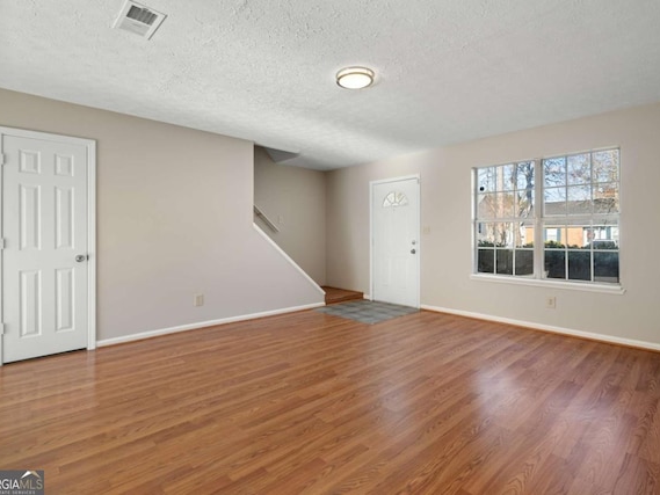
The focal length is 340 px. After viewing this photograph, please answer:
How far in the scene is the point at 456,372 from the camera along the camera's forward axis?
2.87 m

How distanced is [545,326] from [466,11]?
143 inches

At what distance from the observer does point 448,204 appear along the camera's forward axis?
5.01m

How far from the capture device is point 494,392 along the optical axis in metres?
2.50

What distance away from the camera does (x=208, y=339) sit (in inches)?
156

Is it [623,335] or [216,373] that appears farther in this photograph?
[623,335]

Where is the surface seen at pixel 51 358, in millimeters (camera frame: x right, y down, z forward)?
(-2660, 1066, 3371)

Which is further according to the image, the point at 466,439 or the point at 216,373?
the point at 216,373

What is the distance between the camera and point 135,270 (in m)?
3.93

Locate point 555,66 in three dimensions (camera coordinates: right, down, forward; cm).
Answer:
(179, -144, 266)

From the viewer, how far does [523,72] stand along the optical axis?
2762mm

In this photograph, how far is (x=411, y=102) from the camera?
3.42m

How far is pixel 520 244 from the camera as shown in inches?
175

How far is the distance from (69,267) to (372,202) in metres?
4.38

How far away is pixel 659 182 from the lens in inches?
131

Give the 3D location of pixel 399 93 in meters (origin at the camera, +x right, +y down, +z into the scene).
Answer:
(0.66, -1.45, 3.20)

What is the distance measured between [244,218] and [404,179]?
8.59 ft

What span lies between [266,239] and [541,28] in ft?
12.7

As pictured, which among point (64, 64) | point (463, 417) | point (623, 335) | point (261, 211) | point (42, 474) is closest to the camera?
point (42, 474)

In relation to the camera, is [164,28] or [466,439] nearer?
[466,439]

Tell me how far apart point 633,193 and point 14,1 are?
528 cm

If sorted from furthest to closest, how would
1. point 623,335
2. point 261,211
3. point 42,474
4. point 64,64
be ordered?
1. point 261,211
2. point 623,335
3. point 64,64
4. point 42,474

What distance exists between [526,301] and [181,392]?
156 inches
